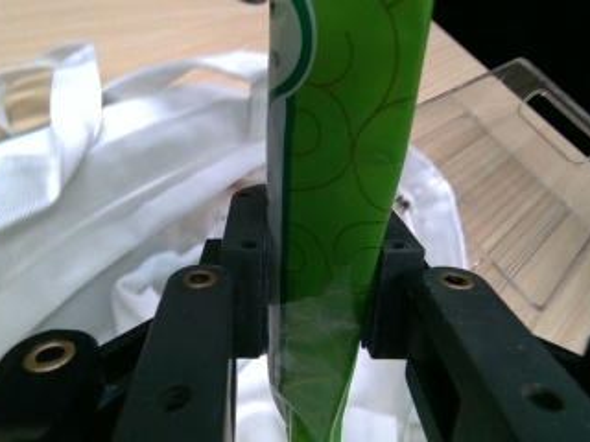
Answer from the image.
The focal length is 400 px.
the white cloth bag near (45, 240) distance to camera: 169 millimeters.
extra depth of point (401, 212) over the green snack packet near (340, 174): 186 millimeters.
depth to point (109, 385): 65 millimeters.
nearer to lens (point (107, 286) / point (321, 137)): Point (321, 137).
camera range to point (542, 249): 394 millimeters.
